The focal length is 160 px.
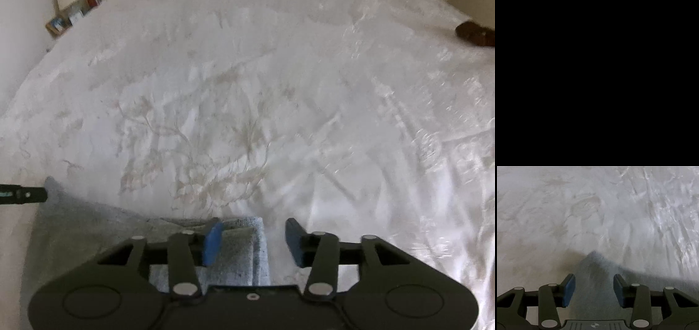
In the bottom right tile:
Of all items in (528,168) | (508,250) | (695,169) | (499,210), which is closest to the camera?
(508,250)

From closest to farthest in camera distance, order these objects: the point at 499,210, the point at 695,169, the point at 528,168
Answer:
the point at 499,210
the point at 528,168
the point at 695,169

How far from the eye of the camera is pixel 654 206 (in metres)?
0.27

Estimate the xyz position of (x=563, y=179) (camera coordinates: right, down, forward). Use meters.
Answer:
(-0.068, -0.137, 0.281)

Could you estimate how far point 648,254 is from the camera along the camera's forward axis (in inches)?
8.79

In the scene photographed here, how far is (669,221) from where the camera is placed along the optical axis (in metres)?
0.25

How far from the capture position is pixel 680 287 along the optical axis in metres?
0.20

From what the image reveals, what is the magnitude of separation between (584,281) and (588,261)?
0.03 metres

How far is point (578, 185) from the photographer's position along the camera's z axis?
0.899ft

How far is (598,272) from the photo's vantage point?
0.20 meters

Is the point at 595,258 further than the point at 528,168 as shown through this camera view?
No

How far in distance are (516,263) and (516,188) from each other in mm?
164

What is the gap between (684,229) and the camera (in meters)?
0.25

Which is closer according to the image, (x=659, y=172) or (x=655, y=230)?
(x=655, y=230)

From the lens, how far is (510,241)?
0.701 feet

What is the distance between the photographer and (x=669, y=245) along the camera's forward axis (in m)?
0.23

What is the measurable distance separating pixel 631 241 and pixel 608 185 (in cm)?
12.3

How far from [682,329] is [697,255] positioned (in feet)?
0.72

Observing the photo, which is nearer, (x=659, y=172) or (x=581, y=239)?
(x=581, y=239)

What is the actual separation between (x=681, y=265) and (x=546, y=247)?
207mm

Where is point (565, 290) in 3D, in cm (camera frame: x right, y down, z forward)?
(-2.2, 2.8, 9.8)

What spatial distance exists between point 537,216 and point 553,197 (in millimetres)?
49

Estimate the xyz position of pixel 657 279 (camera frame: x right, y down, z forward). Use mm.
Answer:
(85, 45, 205)
